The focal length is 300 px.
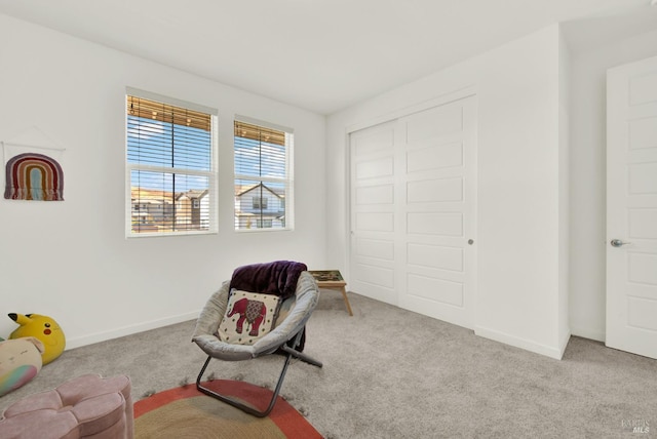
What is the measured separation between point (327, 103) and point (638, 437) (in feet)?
13.5

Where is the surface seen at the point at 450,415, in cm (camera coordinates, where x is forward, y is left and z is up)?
(174, -71, -115)

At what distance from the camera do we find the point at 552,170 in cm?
245

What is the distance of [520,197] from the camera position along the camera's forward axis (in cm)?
263

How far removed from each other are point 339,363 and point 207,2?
290 cm

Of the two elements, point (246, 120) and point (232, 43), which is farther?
point (246, 120)

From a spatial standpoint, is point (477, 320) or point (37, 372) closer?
point (37, 372)

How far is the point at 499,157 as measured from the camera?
2756 mm

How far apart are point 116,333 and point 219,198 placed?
1655mm

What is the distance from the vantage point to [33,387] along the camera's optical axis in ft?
6.62

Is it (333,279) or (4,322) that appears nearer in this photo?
(4,322)

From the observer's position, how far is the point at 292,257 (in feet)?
13.9

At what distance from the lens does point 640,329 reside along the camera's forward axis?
95.9 inches

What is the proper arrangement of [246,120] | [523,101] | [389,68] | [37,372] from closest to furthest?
[37,372] → [523,101] → [389,68] → [246,120]

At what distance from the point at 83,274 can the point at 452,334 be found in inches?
136

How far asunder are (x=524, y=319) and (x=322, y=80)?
317cm

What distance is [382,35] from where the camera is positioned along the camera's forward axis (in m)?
2.58

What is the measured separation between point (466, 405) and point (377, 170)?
2837mm

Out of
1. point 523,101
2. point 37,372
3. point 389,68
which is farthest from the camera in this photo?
point 389,68

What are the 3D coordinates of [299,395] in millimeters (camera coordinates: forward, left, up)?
(1929, 189, -1140)

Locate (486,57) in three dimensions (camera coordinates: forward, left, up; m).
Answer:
(2.84, -1.50, 1.54)

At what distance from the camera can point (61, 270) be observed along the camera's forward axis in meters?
2.55

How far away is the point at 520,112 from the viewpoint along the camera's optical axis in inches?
103
